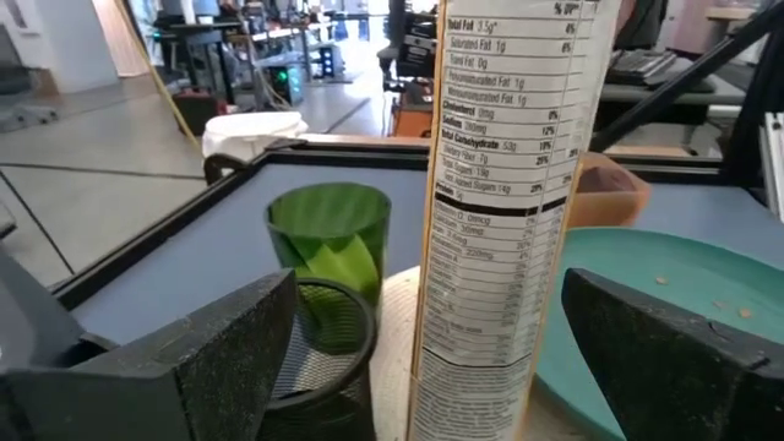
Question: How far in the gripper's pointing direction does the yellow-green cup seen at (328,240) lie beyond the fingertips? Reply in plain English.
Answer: Around 147mm forward.

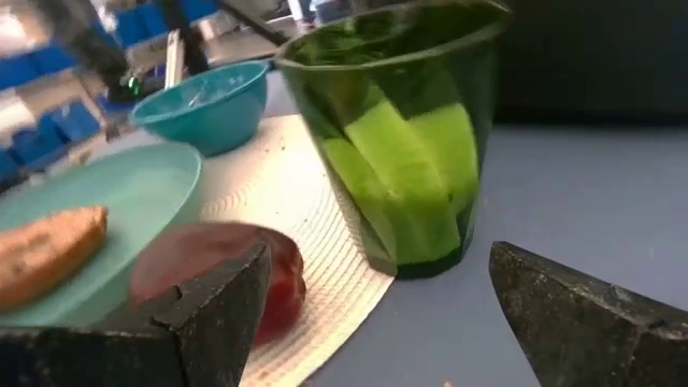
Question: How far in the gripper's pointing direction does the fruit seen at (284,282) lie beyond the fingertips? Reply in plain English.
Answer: Around 33mm forward.

